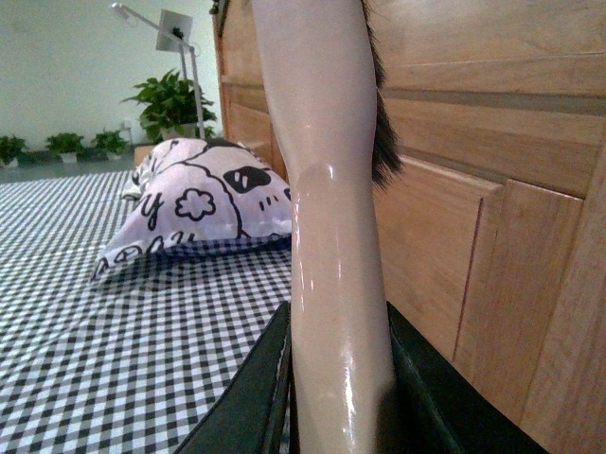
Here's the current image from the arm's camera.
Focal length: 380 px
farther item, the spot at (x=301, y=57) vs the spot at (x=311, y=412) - the spot at (x=301, y=57)
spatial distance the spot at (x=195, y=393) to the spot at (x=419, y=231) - 0.332 m
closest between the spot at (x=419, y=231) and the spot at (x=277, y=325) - the spot at (x=277, y=325)
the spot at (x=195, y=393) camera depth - 0.447 m
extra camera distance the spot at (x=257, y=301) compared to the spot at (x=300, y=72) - 0.526 m
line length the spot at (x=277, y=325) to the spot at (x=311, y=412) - 0.020 m
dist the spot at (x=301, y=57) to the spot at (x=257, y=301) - 0.557 m
